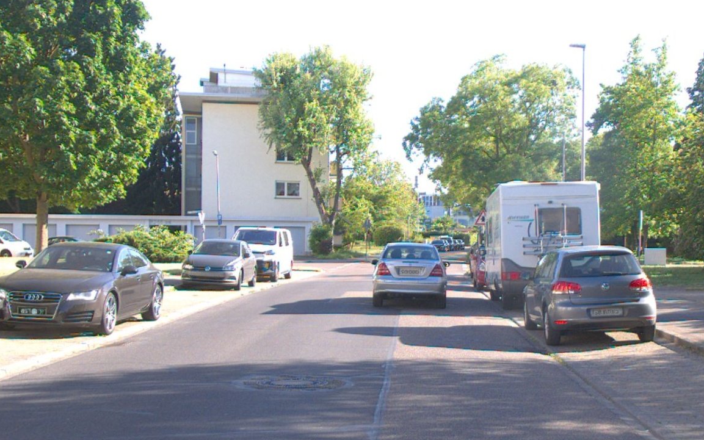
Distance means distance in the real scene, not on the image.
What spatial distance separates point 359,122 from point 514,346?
6192 cm

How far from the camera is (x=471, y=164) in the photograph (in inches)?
2768

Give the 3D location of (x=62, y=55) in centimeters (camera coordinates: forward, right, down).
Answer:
(3524, -1007, -549)

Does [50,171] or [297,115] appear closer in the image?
[50,171]

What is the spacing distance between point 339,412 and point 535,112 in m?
64.8

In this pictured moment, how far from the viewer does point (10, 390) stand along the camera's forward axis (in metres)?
10.6

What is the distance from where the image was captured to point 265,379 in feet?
36.6

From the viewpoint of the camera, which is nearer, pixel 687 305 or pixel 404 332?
pixel 404 332

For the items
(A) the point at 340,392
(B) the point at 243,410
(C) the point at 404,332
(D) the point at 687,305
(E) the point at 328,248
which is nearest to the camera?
(B) the point at 243,410

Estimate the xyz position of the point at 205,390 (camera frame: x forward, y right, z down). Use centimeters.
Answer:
(1029, -151, 168)

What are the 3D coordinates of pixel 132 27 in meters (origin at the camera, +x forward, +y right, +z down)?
(31.47, -6.86, -5.76)

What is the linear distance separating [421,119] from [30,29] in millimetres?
40994

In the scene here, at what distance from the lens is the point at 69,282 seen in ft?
52.3

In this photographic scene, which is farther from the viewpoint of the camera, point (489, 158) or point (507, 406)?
point (489, 158)

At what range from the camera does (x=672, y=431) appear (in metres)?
8.35

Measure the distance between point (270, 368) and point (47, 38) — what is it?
22.1 metres

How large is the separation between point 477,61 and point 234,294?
1947 inches

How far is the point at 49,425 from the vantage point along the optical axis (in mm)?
8555

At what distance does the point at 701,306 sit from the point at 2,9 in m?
21.2

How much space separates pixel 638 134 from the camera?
243ft

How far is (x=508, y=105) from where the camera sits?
68004 millimetres

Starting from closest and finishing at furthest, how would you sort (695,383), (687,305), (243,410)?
(243,410)
(695,383)
(687,305)

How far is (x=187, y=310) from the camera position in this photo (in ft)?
71.4
